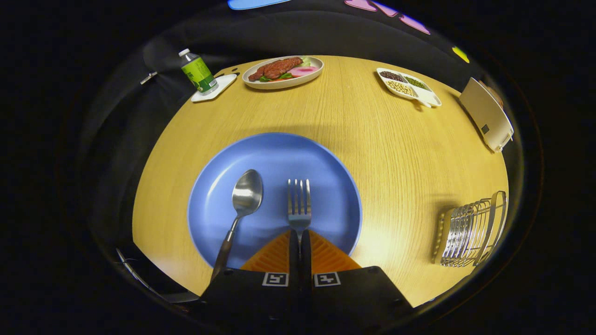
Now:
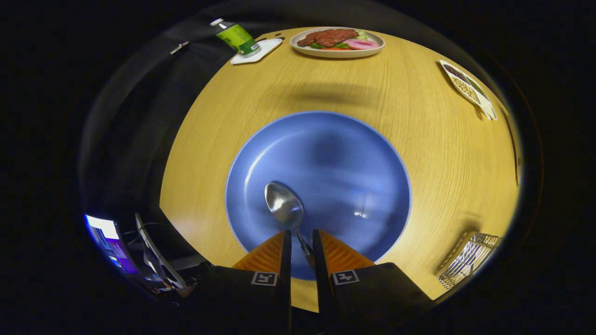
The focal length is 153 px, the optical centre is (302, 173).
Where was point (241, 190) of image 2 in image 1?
[202, 215]
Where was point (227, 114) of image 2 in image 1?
[188, 148]
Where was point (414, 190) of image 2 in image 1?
[362, 190]
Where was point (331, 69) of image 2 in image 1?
[275, 100]
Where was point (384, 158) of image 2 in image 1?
[325, 165]
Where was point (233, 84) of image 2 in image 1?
[192, 121]
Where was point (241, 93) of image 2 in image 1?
[199, 129]
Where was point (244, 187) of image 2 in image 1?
[204, 212]
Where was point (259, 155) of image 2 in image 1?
[215, 181]
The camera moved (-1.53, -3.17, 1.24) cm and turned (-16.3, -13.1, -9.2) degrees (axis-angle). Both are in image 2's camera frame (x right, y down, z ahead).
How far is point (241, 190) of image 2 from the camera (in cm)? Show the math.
Same point in image 1: (202, 215)
Lens distortion: too large to triangulate
Estimated depth ≈ 18.4 cm
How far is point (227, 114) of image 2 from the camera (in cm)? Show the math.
Same point in image 1: (188, 148)
Lens distortion: too large to triangulate
Estimated depth ≈ 24.1 cm
